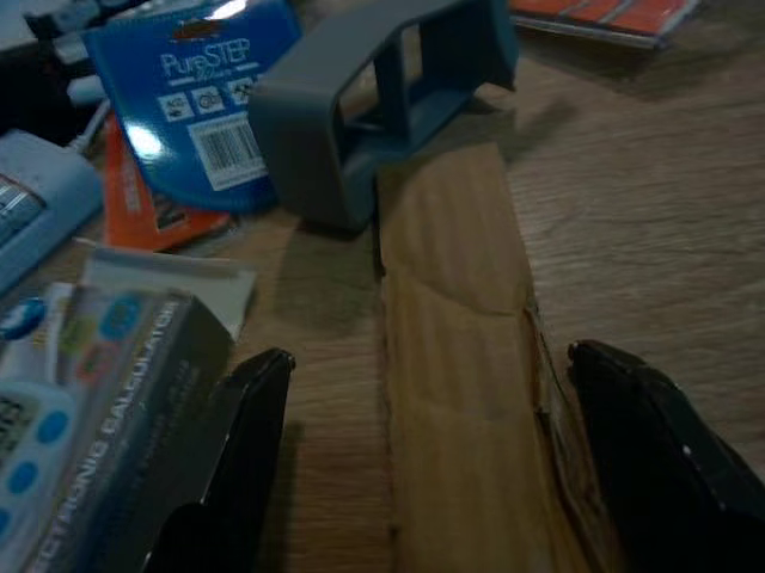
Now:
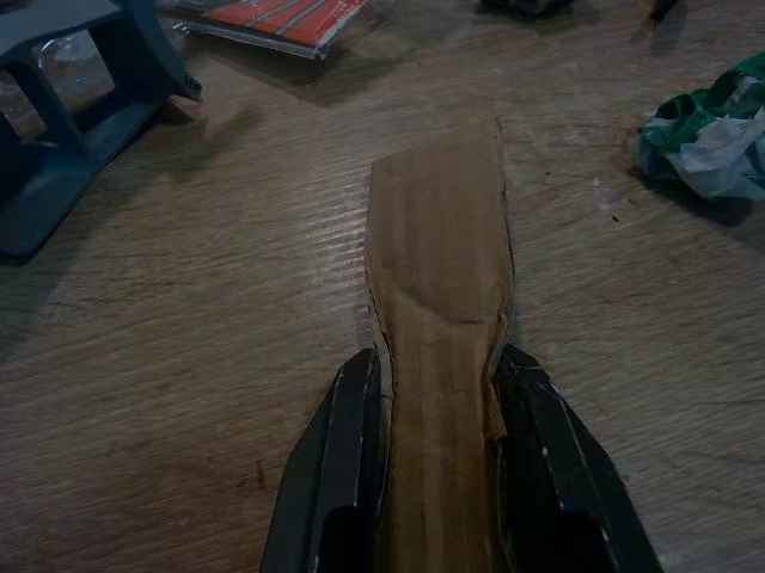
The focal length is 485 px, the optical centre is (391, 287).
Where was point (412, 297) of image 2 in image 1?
moved
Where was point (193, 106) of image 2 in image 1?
[496, 96]
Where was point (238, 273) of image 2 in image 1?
[587, 276]
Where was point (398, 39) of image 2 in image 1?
[729, 30]
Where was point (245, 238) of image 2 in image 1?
[588, 237]
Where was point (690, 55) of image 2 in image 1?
out of view
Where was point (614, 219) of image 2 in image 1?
out of view
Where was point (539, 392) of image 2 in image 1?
on the gripper
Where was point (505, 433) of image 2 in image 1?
on the gripper
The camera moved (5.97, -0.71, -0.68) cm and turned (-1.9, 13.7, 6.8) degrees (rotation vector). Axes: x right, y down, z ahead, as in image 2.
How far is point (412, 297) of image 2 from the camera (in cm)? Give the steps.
Match in image 1: it moved, so can't triangulate
Estimated depth ≈ 11.5 cm
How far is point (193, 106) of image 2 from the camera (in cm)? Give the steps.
Match in image 1: (496, 96)
Lens distortion: small
Corrected for the turn = (496, 96) rotated by (1.9, -13.7, -6.8) degrees = (355, 76)
Parallax in x = 355 − 193 = 162 px
Pixels from centre = 355 − 391 = -36 px
Depth = (focal length × move right − pixels from centre × move ahead) ÷ parallax = (485 × 5.97 − (-36) × (-0.68)) ÷ 162 = (2895.45 − 24.48) ÷ 162 = 2870.97 ÷ 162 = 17.7 cm
